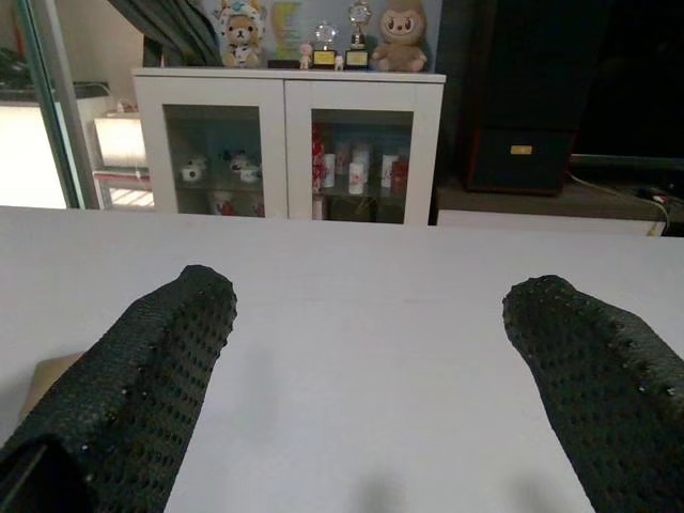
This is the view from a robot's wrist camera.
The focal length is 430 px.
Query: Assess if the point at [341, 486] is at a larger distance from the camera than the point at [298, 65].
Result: no
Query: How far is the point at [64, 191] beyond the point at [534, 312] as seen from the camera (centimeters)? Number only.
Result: 127
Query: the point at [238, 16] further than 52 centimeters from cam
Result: yes
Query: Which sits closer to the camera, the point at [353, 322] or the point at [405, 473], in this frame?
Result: point at [405, 473]
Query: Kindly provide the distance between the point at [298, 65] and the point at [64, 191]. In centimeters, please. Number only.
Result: 86
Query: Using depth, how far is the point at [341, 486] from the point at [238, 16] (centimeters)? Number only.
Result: 110
